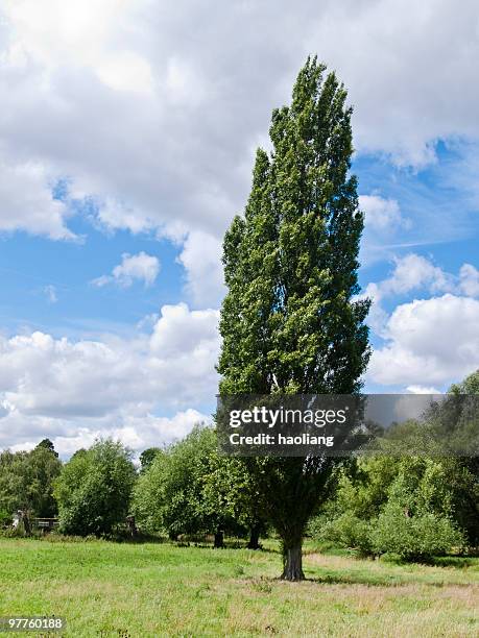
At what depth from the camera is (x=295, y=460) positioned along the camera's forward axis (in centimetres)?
2408

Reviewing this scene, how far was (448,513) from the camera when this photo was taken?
143ft

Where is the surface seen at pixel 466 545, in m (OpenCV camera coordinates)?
(17.56, 17.52, 45.25)

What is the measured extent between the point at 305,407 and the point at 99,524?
3076 centimetres

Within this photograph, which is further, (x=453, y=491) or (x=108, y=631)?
(x=453, y=491)

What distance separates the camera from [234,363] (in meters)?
25.5

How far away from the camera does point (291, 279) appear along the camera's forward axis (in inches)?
1019

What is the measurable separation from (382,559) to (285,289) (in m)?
24.7

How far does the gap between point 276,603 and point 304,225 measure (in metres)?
15.2

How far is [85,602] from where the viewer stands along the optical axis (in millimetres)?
15766

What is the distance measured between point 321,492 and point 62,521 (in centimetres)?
3121

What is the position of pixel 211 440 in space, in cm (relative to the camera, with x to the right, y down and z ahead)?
(-231, 999, 4816)

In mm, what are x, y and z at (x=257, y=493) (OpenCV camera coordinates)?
(743, 7324, 24562)

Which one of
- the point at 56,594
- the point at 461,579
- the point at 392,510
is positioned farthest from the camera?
the point at 392,510

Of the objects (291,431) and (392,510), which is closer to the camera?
(291,431)

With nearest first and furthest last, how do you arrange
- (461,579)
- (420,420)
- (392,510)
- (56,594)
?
(56,594) → (461,579) → (392,510) → (420,420)

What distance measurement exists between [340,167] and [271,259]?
6073mm

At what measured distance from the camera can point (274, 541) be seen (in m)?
59.6

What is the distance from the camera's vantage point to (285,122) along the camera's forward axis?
28.3 m

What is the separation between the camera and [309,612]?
52.0 ft

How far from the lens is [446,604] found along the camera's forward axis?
1886 centimetres

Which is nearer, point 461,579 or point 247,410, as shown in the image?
point 247,410

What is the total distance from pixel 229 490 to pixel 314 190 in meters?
13.9
